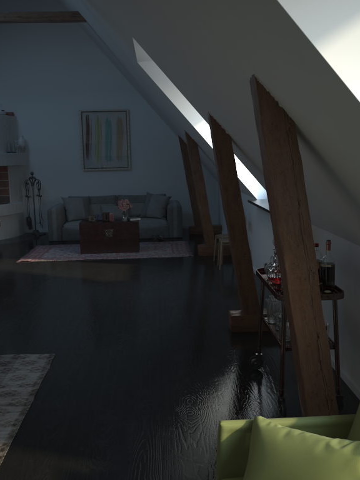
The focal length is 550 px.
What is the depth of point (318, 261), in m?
3.410
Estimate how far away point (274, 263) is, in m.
3.419
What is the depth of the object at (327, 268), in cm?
325.2
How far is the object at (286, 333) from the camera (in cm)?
335.7
